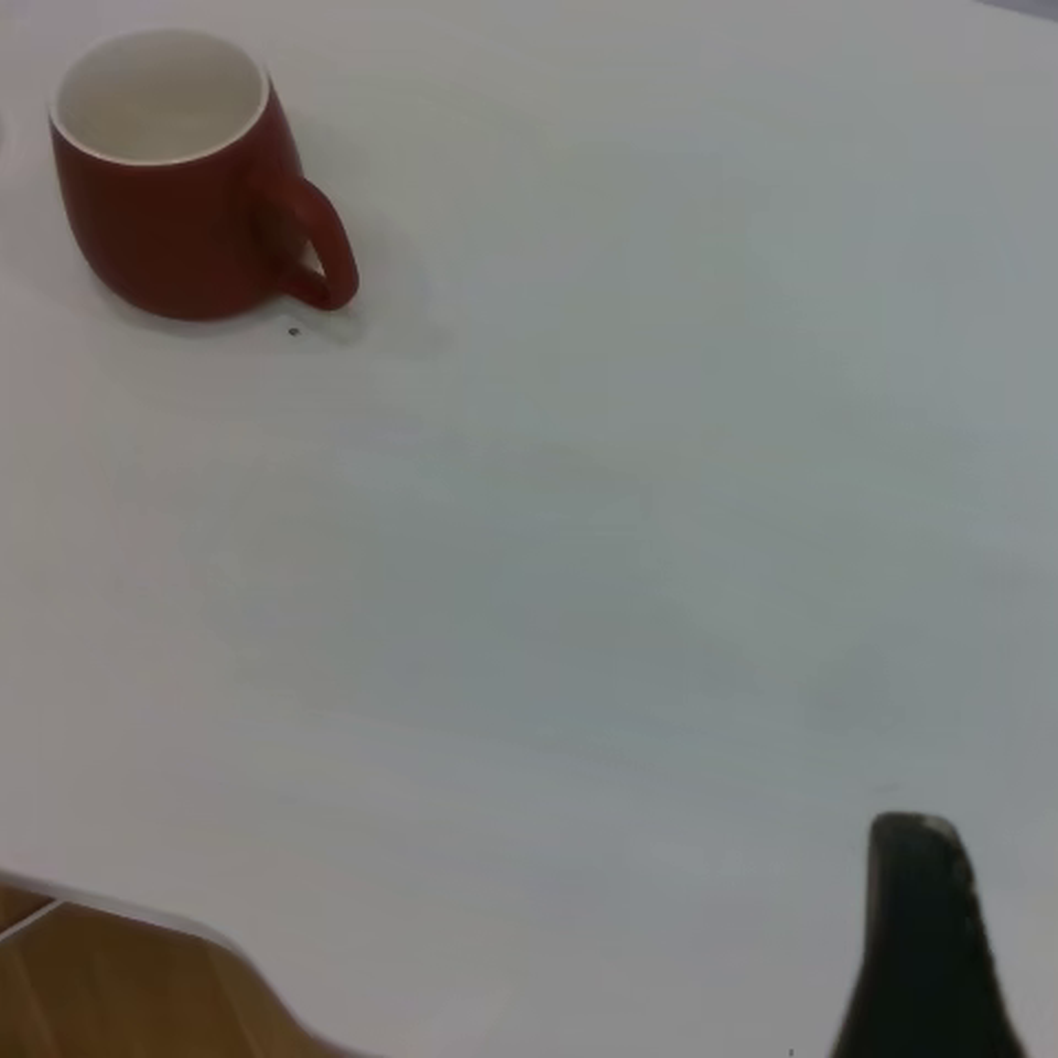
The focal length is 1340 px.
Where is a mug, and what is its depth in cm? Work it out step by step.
Location: (186, 190)
Endpoints: (78, 246), (293, 140)
Apparent span = sqrt((293 - 78)^2 + (246 - 140)^2) = 240 px
Real span ≈ 9.5 cm
Depth = focal length * real span / apparent span = 1340 * 9.5 / 240 = 53.0 cm
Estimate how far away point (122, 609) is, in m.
0.499
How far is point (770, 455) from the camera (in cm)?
56.0
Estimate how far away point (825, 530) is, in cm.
54.4
